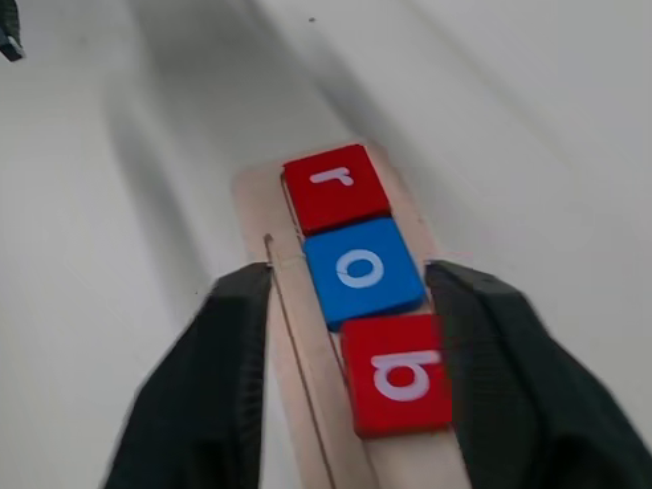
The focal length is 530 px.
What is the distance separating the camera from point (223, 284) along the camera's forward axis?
87 millimetres

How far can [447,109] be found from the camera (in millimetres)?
215

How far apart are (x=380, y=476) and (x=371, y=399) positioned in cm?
2.0

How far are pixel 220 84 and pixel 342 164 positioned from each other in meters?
0.078

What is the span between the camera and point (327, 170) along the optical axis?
187mm

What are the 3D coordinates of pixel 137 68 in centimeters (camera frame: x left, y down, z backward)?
(8.8, -8.2, -23.5)

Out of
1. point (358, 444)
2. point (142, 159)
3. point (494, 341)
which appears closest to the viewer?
point (494, 341)

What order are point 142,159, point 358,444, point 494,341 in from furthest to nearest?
1. point 142,159
2. point 358,444
3. point 494,341

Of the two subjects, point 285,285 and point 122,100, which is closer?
point 285,285

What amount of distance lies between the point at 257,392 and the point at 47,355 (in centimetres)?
12.5

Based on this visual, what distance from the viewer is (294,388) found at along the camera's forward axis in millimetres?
156

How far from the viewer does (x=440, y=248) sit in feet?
0.597

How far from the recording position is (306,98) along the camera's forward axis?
0.724 feet

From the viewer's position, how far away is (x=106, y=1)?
0.858ft

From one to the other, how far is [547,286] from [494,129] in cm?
6.9

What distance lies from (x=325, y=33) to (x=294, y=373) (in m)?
0.161

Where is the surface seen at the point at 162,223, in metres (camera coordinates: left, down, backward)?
(0.061, -0.008, -0.192)

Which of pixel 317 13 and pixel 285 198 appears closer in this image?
pixel 285 198

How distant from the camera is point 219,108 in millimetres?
220

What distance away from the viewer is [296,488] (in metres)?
0.146

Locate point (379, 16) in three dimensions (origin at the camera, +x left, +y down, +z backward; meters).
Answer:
(-0.025, -0.109, -0.247)

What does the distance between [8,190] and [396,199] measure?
15.4 centimetres
